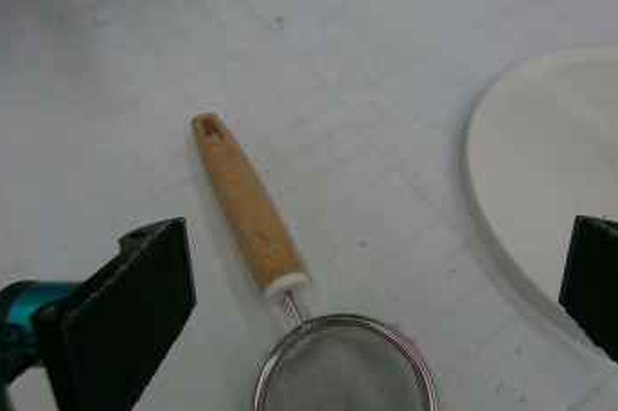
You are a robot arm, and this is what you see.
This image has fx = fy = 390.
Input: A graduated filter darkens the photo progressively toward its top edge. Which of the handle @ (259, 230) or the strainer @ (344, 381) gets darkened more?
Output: The handle.
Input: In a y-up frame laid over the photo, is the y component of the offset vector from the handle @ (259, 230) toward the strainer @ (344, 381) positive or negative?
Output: Negative.
